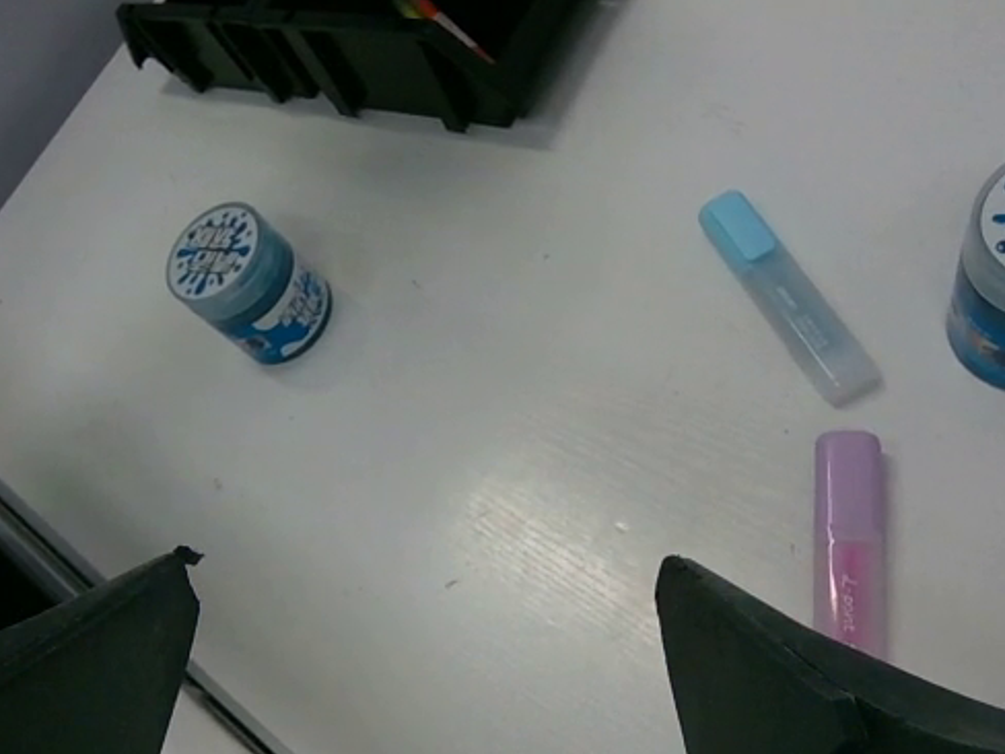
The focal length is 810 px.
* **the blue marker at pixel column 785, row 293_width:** 2.3 cm
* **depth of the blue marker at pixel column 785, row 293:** 35.1 cm
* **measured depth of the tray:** 47.0 cm
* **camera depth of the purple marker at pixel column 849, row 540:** 30.2 cm
